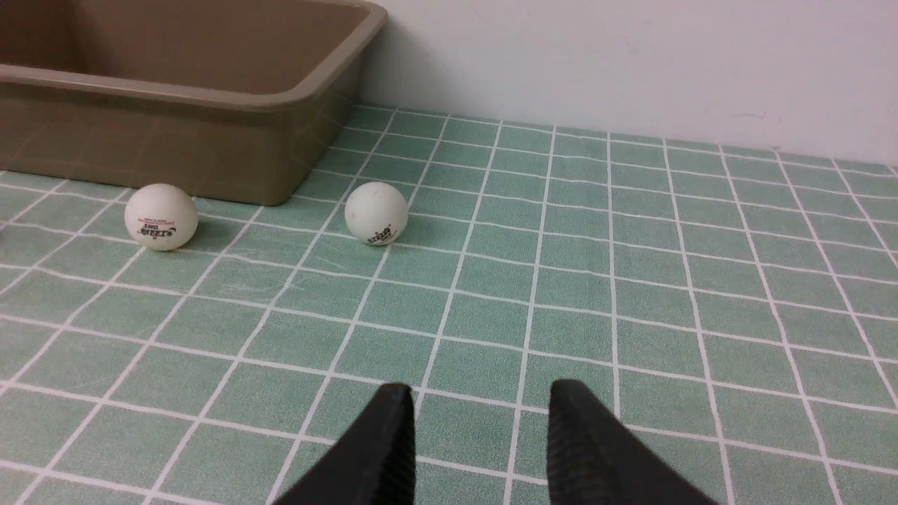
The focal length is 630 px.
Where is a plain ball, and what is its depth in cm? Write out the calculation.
Position in the image: (160, 209)
Edges: (161, 184), (161, 250)
Apparent span = 250 - 184 = 66 px
Real span: about 3.9 cm
Distance from the camera = focal length * real span / apparent span = 630 * 3.9 / 66 = 37.2 cm
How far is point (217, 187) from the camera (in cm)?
43.2
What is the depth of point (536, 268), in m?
0.405
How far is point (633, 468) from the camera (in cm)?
8.4
